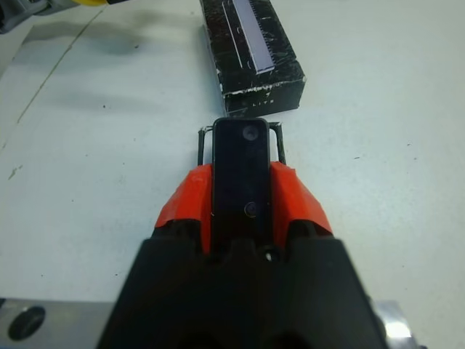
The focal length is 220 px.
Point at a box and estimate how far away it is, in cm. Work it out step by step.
Pixel: (259, 70)
Edges: (213, 62), (289, 44)
Span in pixels = √((289 - 213)² + (62 - 44)²) = 78 px
True span ≈ 5.3 cm
Depth = focal length · true span / span in pixels = 220 · 5.3 / 78 = 14.9 cm
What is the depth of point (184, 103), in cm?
16.3
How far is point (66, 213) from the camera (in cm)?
13.5
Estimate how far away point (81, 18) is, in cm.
20.8
